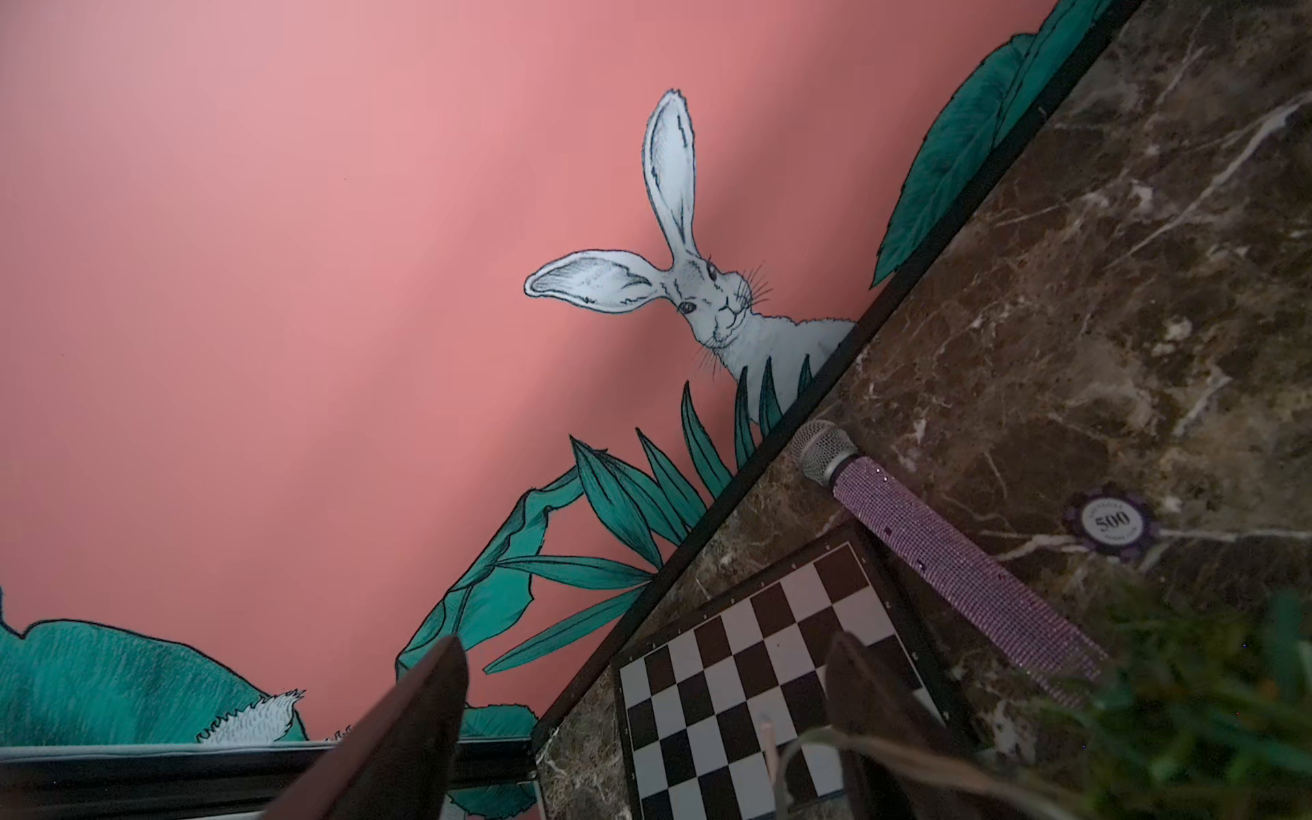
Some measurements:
- Find which of the microphone located at 1041,641 and the checkerboard located at 731,670 lies farther from the camera. Return JSON.
- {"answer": "checkerboard"}
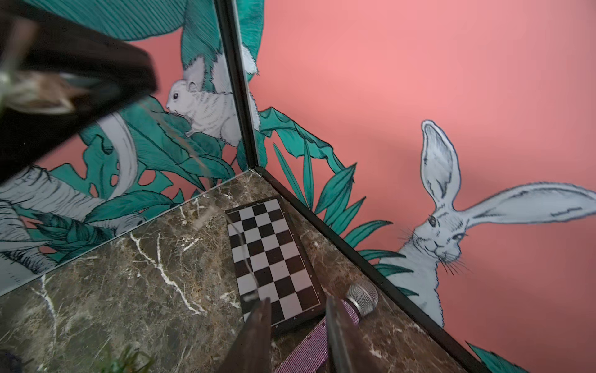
- Find which of the purple microphone located at 307,358 and the checkerboard located at 274,254 lies farther from the camera. Return JSON.
- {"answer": "checkerboard"}
